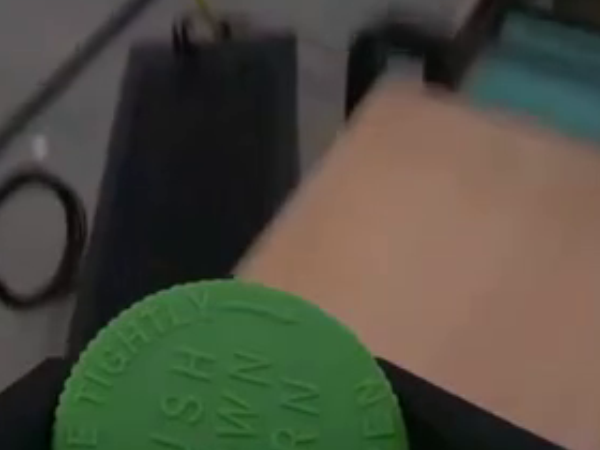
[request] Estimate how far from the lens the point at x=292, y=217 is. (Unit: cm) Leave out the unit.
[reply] 27.1
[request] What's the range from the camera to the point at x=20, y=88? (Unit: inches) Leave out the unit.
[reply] 69.9
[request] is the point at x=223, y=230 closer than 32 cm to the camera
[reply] No.
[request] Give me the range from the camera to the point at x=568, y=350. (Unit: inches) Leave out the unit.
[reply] 9.3
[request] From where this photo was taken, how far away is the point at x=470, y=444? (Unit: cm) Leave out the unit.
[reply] 7.8
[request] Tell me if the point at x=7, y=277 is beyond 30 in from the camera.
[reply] Yes.
